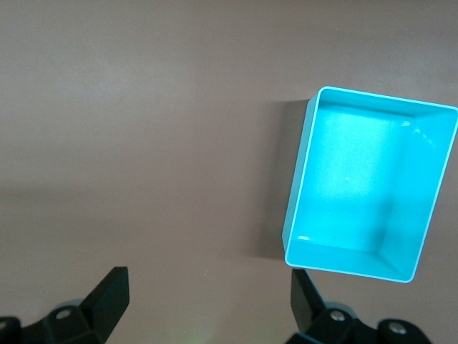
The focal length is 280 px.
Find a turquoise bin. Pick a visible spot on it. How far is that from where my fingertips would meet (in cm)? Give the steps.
Where the fingertips would meet: pixel (212, 274), depth: about 16.4 cm
Turquoise bin: pixel (374, 150), depth: about 56.4 cm
Ahead = object depth - fingertip depth = 56.4 - 16.4 = 40.0 cm
Right of the fingertips: about 30.6 cm
Down from the fingertips: about -10.5 cm
Distance = sqrt(ahead^2 + right^2 + down^2) = sqrt(40.0^2 + 30.6^2 + (-10.5)^2) = 51.4 cm
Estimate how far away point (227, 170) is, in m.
0.579
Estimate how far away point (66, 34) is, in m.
0.541
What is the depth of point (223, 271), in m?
0.616
